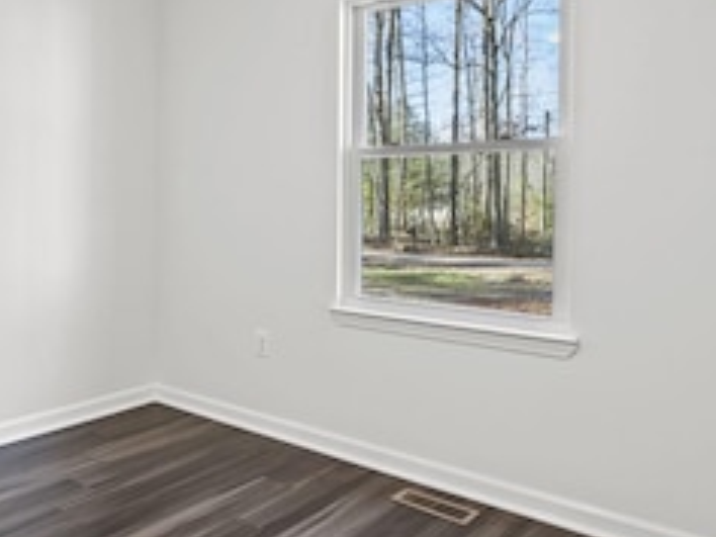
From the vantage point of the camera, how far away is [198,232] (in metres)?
3.76

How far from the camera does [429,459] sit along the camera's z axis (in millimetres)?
3175

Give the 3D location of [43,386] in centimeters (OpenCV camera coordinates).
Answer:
(-160, 61, 328)

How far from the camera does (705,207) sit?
2.65 metres

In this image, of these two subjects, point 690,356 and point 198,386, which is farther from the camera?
point 198,386

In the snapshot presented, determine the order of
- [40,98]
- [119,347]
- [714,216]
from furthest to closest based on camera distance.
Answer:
[119,347]
[40,98]
[714,216]

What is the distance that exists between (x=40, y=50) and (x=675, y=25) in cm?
261

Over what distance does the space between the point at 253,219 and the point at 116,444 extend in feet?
4.25

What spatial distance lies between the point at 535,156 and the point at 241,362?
1.73m

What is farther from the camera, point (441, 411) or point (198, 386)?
point (198, 386)

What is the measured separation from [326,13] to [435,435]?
6.38ft

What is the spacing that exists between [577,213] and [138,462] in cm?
203

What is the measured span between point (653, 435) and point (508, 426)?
473mm

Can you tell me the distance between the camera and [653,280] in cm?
274

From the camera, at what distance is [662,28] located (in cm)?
265

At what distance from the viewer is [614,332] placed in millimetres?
2811

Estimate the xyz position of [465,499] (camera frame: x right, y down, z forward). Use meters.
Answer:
(0.35, 0.89, 3.05)

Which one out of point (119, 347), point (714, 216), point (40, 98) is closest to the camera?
point (714, 216)

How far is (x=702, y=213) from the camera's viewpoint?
8.71 feet

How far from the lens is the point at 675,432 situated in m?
2.74

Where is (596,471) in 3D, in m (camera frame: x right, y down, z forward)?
(0.75, 0.70, 2.86)

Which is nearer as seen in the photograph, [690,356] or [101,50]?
[690,356]

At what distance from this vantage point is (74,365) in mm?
3442
